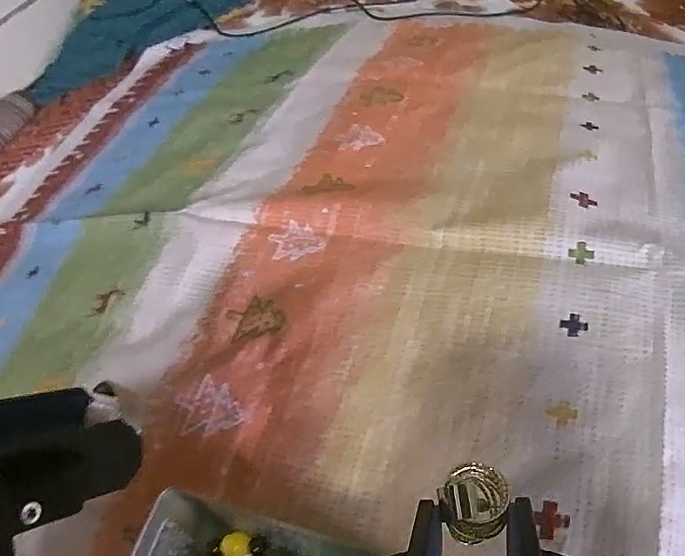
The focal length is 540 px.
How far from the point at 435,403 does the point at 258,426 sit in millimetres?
98

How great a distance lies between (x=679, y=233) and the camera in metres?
0.32

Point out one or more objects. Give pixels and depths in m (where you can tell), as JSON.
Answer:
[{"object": "striped cloth", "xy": [658, 311], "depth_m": 0.275}, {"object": "chunky gold ring", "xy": [477, 505]}]

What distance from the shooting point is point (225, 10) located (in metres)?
0.83

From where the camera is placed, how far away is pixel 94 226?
1.528 feet

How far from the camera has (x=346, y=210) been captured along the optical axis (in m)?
0.39

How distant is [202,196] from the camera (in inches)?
17.54

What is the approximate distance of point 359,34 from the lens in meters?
0.63

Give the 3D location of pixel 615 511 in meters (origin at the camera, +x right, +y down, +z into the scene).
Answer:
(0.123, 0.106, 0.206)

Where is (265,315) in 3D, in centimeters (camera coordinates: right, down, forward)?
(-4.9, 2.2, 34.0)

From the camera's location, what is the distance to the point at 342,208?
395 mm

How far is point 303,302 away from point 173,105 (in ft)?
1.31

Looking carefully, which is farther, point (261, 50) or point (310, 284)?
point (261, 50)

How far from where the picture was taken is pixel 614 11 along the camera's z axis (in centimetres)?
60.7

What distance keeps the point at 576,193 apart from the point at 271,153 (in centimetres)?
26.0

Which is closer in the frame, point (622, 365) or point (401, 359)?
point (622, 365)

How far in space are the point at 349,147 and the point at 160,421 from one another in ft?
0.88

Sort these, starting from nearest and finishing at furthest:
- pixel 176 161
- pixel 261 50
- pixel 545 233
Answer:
1. pixel 545 233
2. pixel 176 161
3. pixel 261 50
